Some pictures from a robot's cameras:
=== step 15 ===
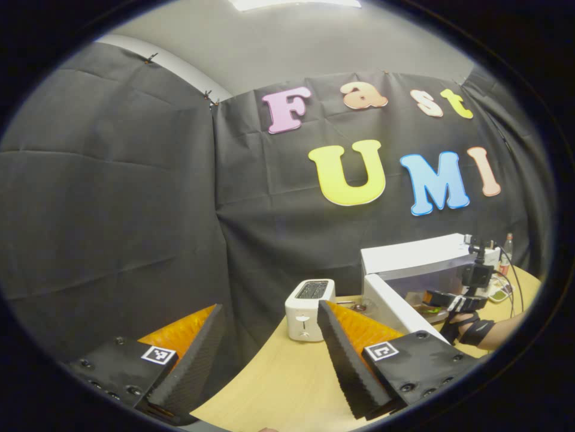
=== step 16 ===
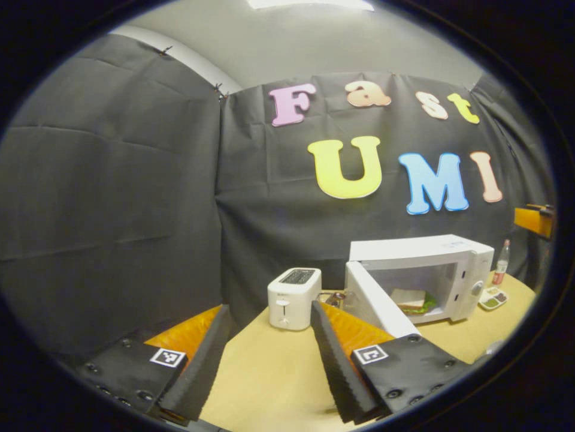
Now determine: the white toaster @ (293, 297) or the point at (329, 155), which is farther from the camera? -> The point at (329, 155) is deeper.
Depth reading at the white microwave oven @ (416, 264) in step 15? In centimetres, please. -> The camera is 41.4 cm from the white microwave oven @ (416, 264) in step 15.
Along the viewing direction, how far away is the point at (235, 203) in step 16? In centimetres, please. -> 94.9 cm from the camera.
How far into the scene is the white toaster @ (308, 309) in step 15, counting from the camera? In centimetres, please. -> Estimated at 48.9 cm.
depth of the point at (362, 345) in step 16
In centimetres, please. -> Looks like 7.2 cm.
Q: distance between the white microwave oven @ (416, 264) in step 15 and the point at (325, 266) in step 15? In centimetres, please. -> It comes to 47.9 cm.
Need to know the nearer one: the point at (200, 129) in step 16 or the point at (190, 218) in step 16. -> Closer: the point at (190, 218) in step 16
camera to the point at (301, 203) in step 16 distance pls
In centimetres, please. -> About 88.6 cm.
